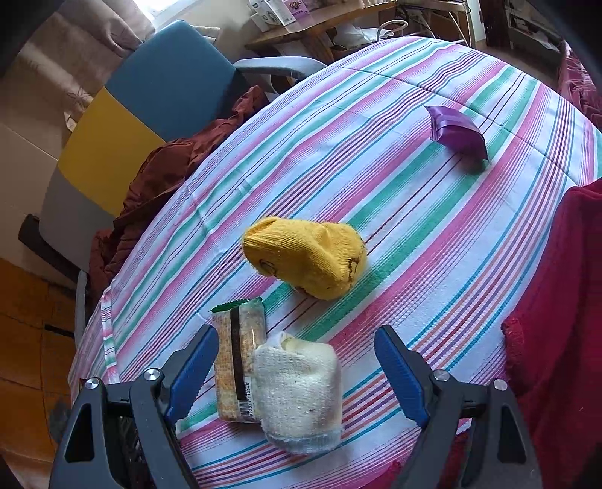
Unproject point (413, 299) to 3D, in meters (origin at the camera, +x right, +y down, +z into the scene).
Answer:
(0.079, 0.025, 0.140)

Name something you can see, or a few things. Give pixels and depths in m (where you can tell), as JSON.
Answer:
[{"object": "cracker packet", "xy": [235, 372], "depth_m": 0.161}, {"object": "rolled white sock", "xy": [301, 391], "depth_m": 0.113}, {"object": "purple foil packet", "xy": [457, 132], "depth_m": 0.133}, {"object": "red cloth", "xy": [557, 301]}, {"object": "rolled yellow sock", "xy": [309, 260], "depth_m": 0.128}]

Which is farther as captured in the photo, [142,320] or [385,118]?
[142,320]

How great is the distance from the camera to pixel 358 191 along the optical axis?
190 millimetres

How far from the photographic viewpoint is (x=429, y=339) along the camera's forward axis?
0.409ft

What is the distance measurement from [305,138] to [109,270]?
1.914 ft

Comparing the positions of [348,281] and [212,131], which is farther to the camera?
[212,131]

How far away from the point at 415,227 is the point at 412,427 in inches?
5.60

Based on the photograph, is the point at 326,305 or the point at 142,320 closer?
the point at 326,305

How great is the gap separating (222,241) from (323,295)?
0.15m

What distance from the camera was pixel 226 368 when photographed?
0.550 feet

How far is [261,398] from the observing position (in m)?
0.12

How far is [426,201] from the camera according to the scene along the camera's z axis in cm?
15.7

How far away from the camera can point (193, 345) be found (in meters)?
0.09

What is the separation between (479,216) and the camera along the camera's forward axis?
0.13 metres

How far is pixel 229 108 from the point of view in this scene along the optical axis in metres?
0.69

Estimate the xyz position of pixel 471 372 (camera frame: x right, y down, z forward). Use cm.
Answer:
(11.0, 6.9, 10.2)
